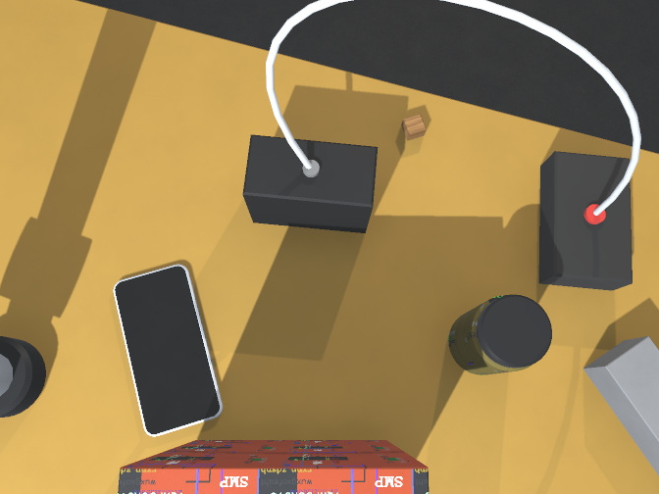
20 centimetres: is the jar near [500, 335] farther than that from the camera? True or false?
true
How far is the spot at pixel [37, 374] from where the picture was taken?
~54.5 centimetres
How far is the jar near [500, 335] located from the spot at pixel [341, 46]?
~123.5 centimetres
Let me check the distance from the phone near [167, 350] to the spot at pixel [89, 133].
~23.6 centimetres
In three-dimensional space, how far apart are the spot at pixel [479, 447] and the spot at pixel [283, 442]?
~17.9 centimetres
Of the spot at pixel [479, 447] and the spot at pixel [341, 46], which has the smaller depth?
the spot at pixel [479, 447]
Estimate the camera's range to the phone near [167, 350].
~56.4 centimetres
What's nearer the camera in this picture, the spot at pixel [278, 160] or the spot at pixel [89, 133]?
the spot at pixel [278, 160]
